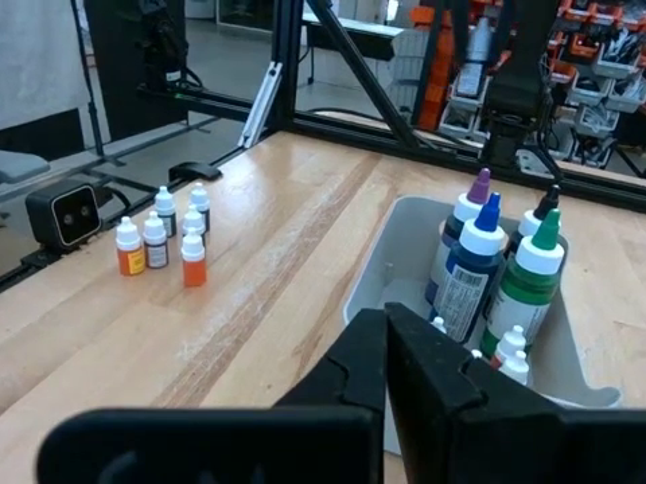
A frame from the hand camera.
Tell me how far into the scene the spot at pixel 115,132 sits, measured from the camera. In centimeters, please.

about 265.0 cm

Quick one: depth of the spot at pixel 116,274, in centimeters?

about 36.2 cm

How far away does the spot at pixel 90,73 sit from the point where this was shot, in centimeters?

about 238.6 cm

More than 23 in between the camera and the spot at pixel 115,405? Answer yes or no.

no

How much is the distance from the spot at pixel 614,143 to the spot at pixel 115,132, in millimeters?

about 2679 mm

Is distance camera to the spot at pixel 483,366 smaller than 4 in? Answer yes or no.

yes

